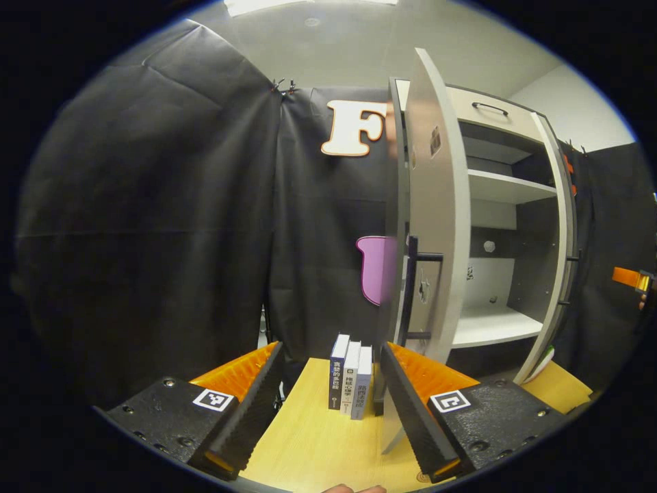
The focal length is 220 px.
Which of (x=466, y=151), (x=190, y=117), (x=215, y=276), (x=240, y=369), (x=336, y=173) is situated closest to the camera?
(x=240, y=369)

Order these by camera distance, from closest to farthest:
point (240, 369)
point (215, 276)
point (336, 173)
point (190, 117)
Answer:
point (240, 369) → point (190, 117) → point (215, 276) → point (336, 173)

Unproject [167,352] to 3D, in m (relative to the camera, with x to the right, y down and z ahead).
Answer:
(-0.345, 0.252, 0.316)

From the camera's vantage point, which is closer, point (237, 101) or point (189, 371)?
point (189, 371)

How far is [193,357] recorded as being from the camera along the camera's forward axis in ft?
1.239

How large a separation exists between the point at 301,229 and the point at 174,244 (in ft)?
1.586

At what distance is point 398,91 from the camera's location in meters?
0.397

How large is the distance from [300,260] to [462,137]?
0.722m

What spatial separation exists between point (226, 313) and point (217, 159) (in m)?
0.453

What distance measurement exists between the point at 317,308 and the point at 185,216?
2.026 ft

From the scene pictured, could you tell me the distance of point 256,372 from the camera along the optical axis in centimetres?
10.0

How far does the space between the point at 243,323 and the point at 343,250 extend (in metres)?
0.451

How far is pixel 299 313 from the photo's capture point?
82.4 cm

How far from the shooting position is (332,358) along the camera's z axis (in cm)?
49.8

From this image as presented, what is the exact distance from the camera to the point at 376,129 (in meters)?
0.714

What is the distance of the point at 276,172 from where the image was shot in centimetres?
75.0

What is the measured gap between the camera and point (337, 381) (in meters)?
0.502

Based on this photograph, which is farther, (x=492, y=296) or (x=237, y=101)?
(x=492, y=296)

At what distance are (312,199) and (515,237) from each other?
0.782 m

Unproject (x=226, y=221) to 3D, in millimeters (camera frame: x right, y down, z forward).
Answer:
(-263, -74, 521)

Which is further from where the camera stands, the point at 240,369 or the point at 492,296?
the point at 492,296

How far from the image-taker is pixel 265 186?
69.3 cm

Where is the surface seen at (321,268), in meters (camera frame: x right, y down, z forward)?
(-0.027, 0.092, 0.814)
